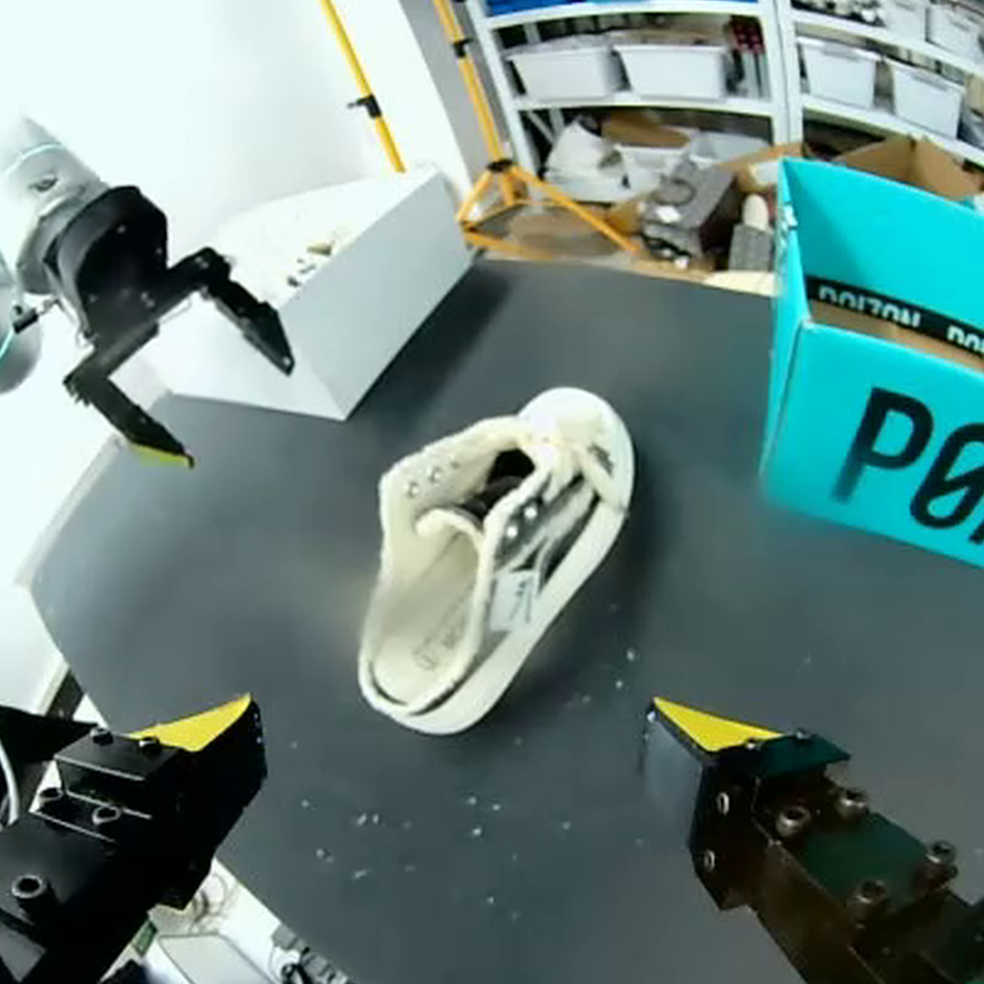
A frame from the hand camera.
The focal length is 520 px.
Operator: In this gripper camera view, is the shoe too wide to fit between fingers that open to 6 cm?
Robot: Yes
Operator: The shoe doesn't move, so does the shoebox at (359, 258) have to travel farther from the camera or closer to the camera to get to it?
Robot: Closer
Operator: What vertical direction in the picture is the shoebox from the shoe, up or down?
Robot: Up
